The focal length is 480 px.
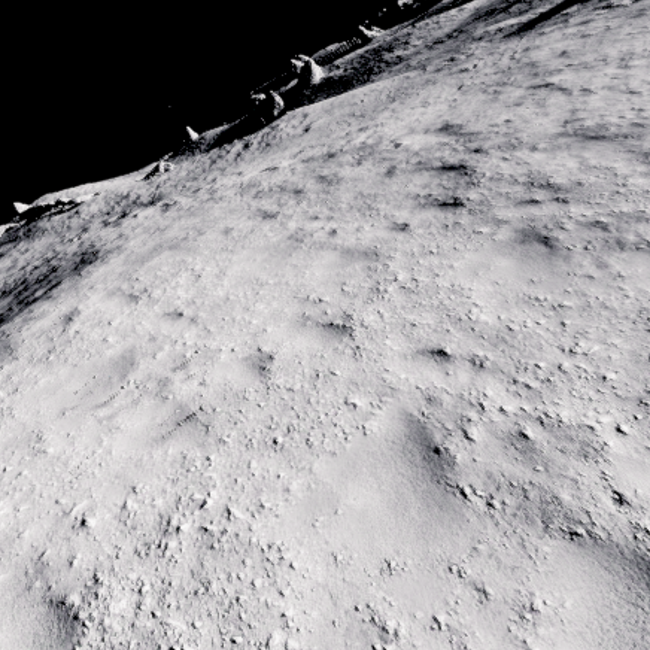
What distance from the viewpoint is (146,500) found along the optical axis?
13.7 ft

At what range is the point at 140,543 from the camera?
3.77m

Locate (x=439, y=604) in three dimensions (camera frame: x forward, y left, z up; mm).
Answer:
(3077, -725, -1813)

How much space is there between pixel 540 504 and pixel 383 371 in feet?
6.60

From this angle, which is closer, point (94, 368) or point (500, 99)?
point (94, 368)

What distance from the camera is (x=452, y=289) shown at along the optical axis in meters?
6.31

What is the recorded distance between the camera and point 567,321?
535 centimetres

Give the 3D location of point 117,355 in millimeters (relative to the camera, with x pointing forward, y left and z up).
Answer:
(6550, 2992, -444)

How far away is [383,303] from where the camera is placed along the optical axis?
21.0ft

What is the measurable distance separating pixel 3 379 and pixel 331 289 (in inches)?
192

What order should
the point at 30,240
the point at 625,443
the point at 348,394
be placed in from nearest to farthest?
1. the point at 625,443
2. the point at 348,394
3. the point at 30,240

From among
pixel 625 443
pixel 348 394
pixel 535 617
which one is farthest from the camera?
pixel 348 394

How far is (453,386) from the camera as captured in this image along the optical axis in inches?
188

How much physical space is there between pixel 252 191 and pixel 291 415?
38.4 ft

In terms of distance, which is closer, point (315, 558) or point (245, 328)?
point (315, 558)

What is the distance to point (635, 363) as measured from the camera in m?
4.63

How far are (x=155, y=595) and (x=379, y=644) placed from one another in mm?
1666

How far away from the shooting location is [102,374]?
6.14m

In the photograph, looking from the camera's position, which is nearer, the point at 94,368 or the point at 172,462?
the point at 172,462

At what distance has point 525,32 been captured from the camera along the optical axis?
2508cm

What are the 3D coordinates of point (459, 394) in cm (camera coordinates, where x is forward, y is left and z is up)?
(468, -126, -67)

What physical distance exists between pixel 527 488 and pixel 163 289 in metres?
6.72

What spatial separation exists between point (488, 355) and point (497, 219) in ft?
11.5
